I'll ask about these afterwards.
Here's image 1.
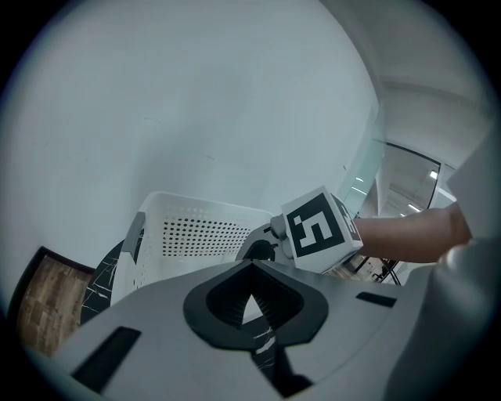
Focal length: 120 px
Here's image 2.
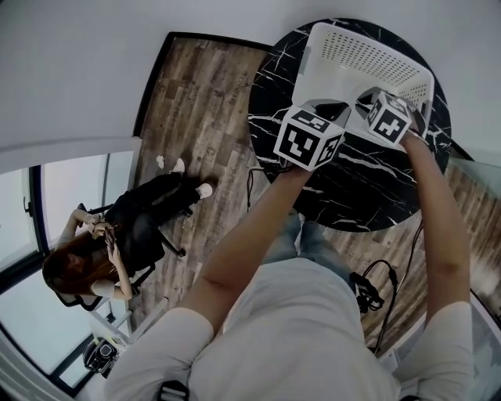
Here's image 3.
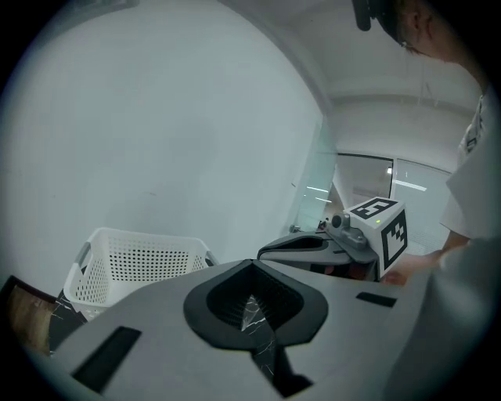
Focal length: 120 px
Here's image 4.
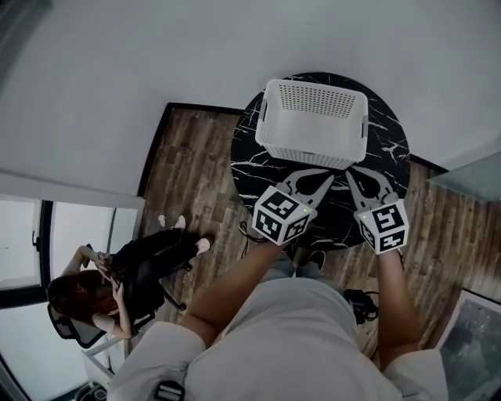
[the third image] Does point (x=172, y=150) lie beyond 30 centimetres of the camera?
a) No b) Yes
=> b
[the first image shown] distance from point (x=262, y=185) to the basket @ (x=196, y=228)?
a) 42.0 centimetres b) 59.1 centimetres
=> a
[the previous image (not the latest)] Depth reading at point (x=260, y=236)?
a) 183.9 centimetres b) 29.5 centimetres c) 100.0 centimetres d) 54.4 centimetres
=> c
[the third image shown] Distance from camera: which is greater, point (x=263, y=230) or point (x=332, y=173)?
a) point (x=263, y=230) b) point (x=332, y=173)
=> b
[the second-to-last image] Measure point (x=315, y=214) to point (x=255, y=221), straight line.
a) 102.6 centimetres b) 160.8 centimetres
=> a
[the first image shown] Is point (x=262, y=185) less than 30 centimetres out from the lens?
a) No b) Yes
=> a
